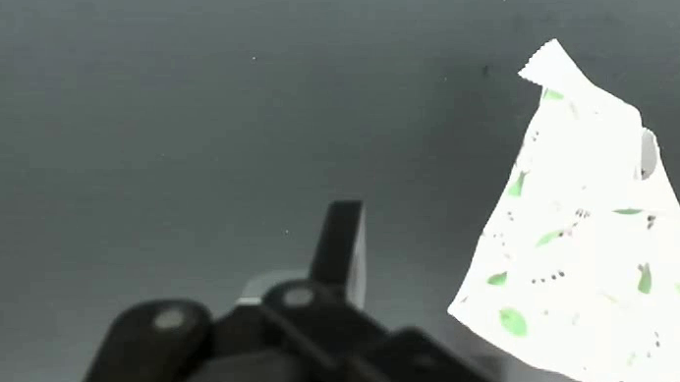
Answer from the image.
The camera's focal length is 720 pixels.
### Does the camera see the point at (x=112, y=363) from a shorter distance than the point at (x=222, y=230)? Answer in JSON.
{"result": true}

### What's the camera's distance to the point at (x=123, y=17) (millimetres)? Answer in JSON.
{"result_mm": 525}

### Need depth of the point at (x=258, y=246) from the camera. [millimetres] Answer in JSON.
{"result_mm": 607}

### Depth of the point at (x=2, y=45) from the viewer (millimetres)? Answer in JSON.
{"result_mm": 550}

### what is distance of the point at (x=378, y=261) to the camera
[millimetres] Answer in JSON.
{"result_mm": 598}

### How far is the point at (x=325, y=208) from where the picture was taken (millimetres)? Answer in JSON.
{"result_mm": 580}

